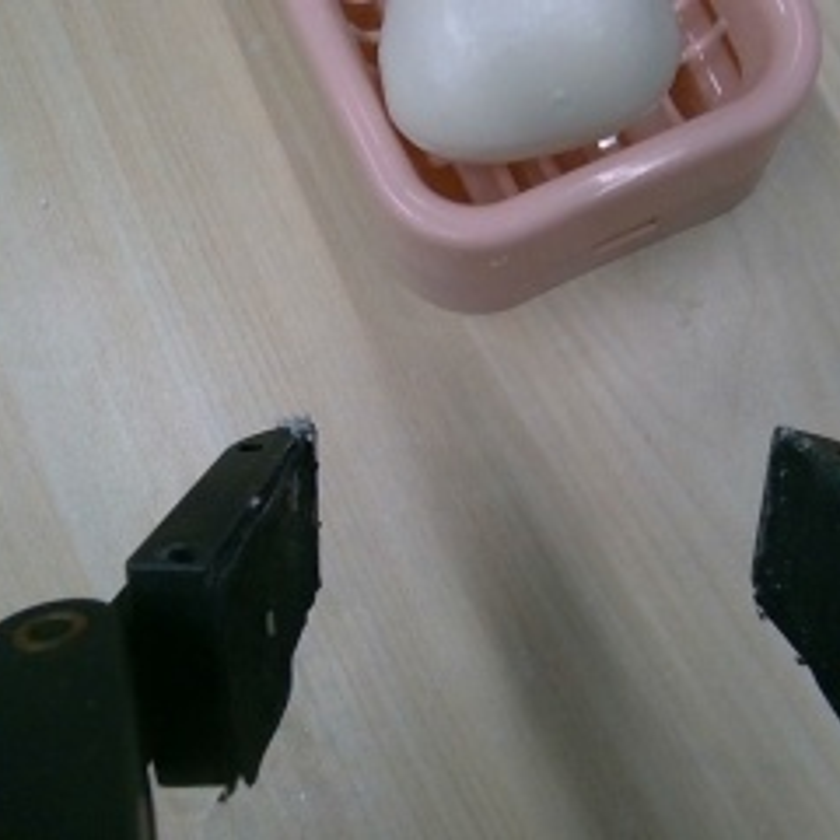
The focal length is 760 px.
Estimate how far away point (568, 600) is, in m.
0.150
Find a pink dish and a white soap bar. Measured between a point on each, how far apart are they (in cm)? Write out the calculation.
Pink dish: at (495, 232), depth ≈ 12.6 cm
White soap bar: at (519, 78), depth ≈ 11.9 cm
Gap in the image plane ≈ 2.3 cm
Depth gap = 12.6 - 11.9 = 0.7 cm
Distance = √(gap in the image plane² + depth gap²) = √(2.3² + 0.7²) = 2.4 cm
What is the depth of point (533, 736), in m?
0.147
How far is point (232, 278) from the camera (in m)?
0.162
